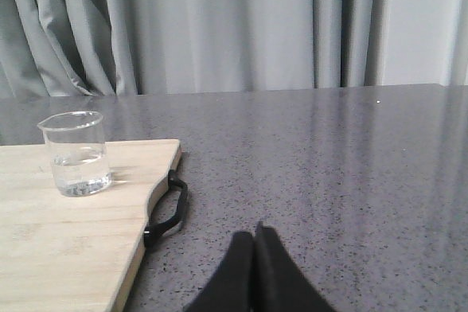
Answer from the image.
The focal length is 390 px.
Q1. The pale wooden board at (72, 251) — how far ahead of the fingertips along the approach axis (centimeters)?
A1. 11.8 centimeters

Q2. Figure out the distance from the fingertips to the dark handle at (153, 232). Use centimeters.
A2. 18.4 centimeters

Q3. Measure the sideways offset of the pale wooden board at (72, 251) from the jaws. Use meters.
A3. 0.119 meters to the left

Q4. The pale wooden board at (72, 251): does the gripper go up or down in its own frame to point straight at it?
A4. down

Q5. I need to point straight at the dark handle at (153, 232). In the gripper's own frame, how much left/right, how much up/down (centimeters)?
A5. 7.4 centimeters to the left / 8.3 centimeters down

